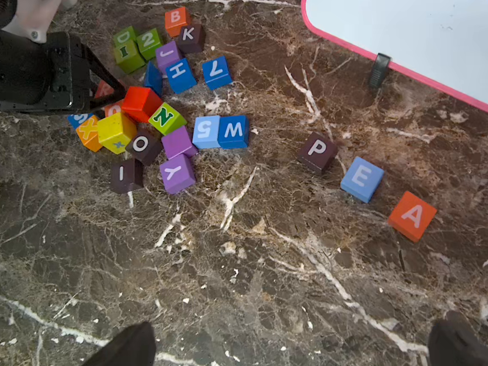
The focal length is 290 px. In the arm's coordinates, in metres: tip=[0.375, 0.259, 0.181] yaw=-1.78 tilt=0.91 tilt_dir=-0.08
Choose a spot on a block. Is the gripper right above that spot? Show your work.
Block: at (411, 215)
Going straight down, the gripper lands at: (318, 327)
Error right in the image ~ 0.085 m
Error up in the image ~ 0.083 m
Image right, in the arm's axes = (cos(yaw), sin(yaw)) = (cos(-1.78), sin(-1.78)) = (-0.208, -0.978)
Image up, in the arm's axes = (-sin(yaw), cos(yaw)) = (0.978, -0.208)
Move = error right * image right + error up * image up = 0.085 * (-0.208, -0.978) + 0.083 * (0.978, -0.208) = (0.063, -0.100) m
Target = tip + move = (0.375, 0.259) + (0.063, -0.100) = (0.438, 0.159) m
Distance to move = sqrt(0.063**2 + (-0.100)**2) = 0.118 m
Lined up (within 0.02 m)? 0.118 >= 0.02, so no
